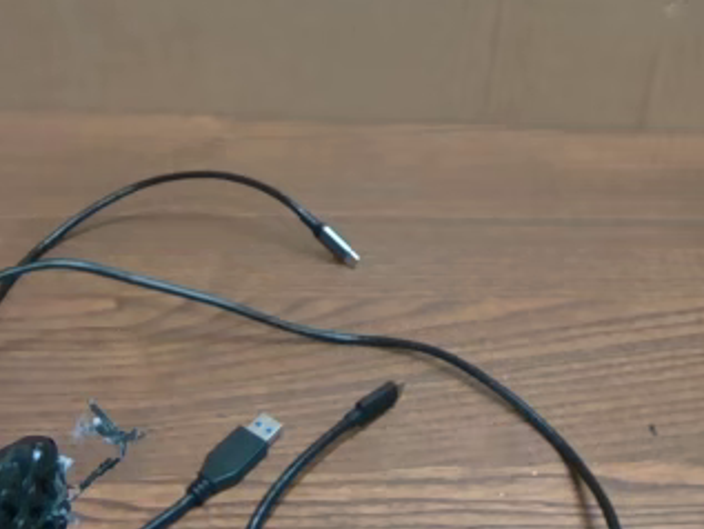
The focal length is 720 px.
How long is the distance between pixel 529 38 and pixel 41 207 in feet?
1.296

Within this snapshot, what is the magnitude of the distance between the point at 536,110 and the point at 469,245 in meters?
0.224

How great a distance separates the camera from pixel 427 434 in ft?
1.073

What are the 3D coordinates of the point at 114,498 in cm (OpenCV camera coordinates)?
(-9.2, 9.1, 29.7)

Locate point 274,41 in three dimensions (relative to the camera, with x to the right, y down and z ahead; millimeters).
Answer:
(-62, -182, 586)

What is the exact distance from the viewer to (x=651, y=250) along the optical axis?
460 millimetres

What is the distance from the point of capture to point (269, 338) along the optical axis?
1.244ft

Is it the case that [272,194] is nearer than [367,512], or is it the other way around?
[367,512]

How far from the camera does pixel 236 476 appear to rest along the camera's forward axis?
0.989 feet

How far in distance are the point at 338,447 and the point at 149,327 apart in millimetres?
126

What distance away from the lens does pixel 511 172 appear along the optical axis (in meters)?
0.546

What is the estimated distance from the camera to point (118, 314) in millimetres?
392

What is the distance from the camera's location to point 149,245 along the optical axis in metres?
0.448

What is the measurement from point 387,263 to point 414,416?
12.5 centimetres

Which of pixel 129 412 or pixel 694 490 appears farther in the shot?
pixel 129 412

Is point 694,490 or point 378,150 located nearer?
point 694,490

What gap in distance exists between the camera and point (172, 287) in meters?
0.407

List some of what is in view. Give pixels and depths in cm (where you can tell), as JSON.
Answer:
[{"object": "cable", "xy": [467, 367]}, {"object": "flat USB plug", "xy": [249, 438], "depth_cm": 31.4}, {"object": "smaller plug", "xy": [374, 403], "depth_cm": 33.1}]
